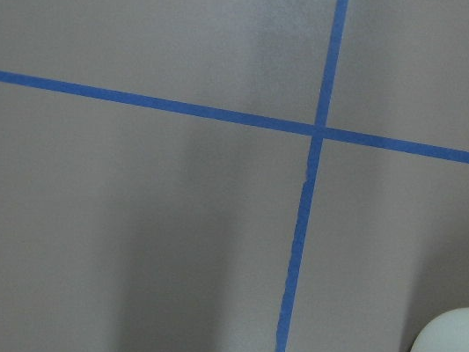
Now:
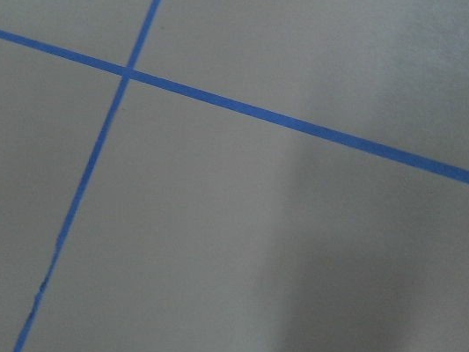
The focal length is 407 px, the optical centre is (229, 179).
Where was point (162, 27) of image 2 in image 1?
out of view
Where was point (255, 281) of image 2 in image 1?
[67, 252]
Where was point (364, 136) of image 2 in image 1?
[154, 92]
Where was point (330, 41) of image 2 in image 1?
[108, 0]
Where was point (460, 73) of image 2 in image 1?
[230, 23]
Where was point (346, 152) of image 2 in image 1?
[138, 109]
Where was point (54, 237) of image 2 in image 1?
out of view
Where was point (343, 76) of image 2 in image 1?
[126, 34]
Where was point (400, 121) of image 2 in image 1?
[184, 74]
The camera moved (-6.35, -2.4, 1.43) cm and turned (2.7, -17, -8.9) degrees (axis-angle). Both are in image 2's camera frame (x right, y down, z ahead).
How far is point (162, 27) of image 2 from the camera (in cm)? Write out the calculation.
In image 1: out of view, so can't triangulate
Estimated depth: about 42.8 cm
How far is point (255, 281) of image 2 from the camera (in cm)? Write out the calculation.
In image 1: (67, 252)
Lens distortion: small
Corrected for the turn = (67, 252) rotated by (-2.7, 17, 8.9) degrees = (184, 251)
Shift in x = 184 - 255 = -71 px
Pixels from centre = 184 - 229 = -45 px
Depth = (focal length * move right - pixels from centre * move ahead) / shift = (407 * (-6.35) - (-45) * 1.43) / (-71) = (-2584.45 - (-64.35)) / (-71) = -2520.1 / (-71) = 35.5 cm
